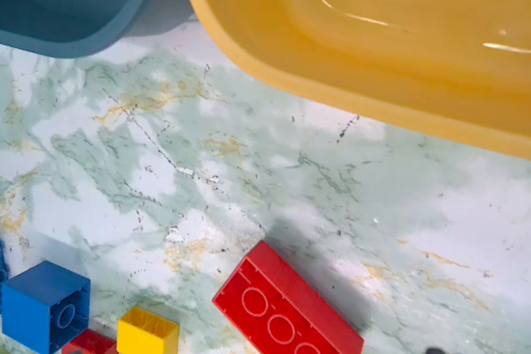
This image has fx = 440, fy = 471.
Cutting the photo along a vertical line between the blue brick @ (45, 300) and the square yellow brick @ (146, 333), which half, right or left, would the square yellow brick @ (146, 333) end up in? right
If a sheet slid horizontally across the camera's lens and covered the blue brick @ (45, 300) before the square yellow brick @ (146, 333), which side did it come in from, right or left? left
